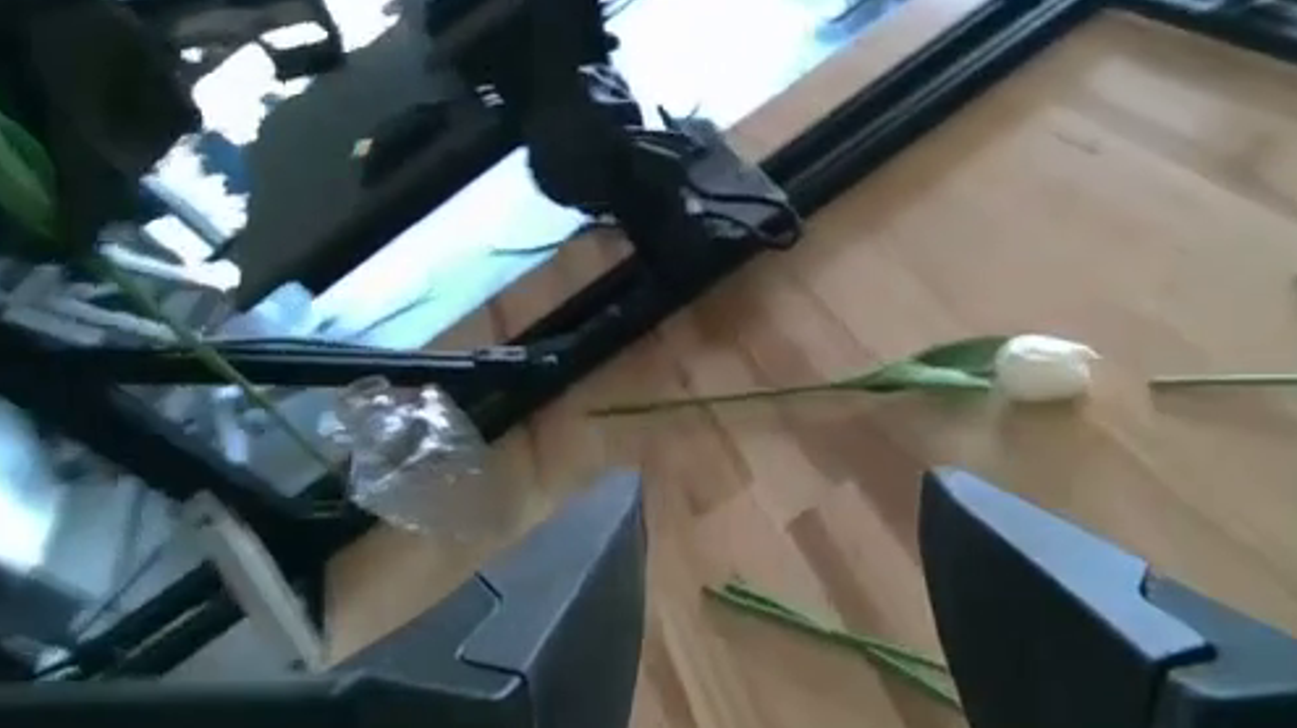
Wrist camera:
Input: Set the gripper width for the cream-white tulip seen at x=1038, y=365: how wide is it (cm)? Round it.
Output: 4
